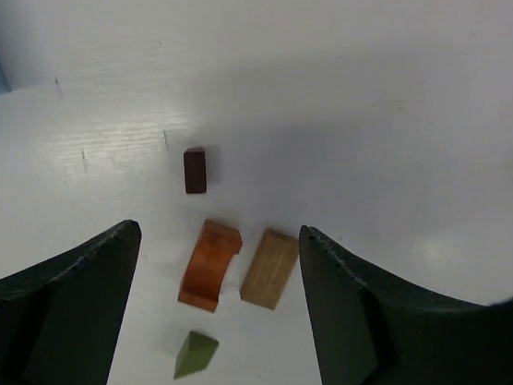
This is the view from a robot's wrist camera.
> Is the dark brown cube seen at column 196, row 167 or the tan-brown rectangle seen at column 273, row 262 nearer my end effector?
It's the dark brown cube that's closer.
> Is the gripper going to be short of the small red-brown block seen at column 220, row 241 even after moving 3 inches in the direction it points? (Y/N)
N.
